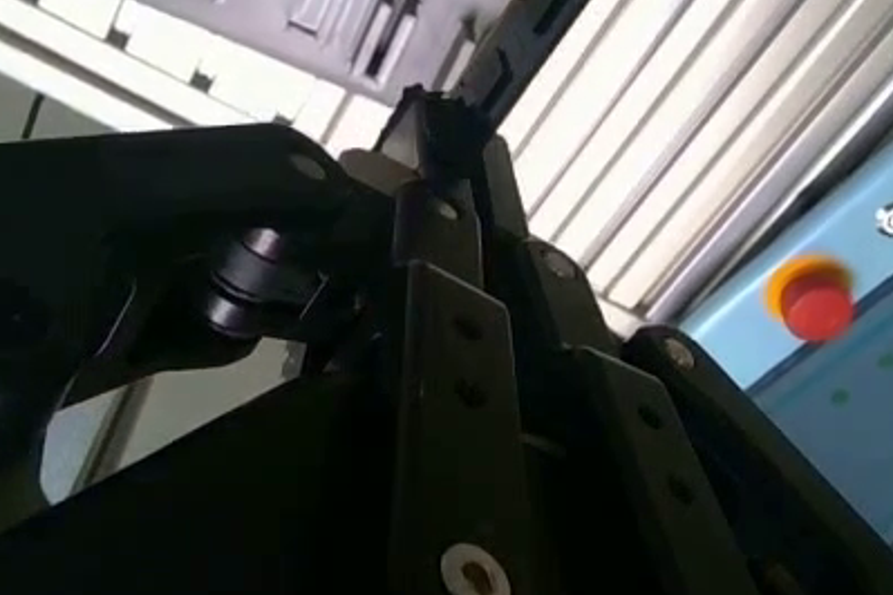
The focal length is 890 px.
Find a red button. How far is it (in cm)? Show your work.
Pixel: (818, 309)
Opposite edges: (805, 273), (827, 339)
Size in pixels = sqrt((827 - 805)^2 + (339 - 273)^2) = 70 px
Actual size ≈ 3.0 cm
Distance from the camera = focal length * actual size / size in pixels = 890 * 3.0 / 70 = 38.1 cm
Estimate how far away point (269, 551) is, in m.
0.066
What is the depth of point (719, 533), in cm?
7.8
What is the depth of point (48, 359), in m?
0.069
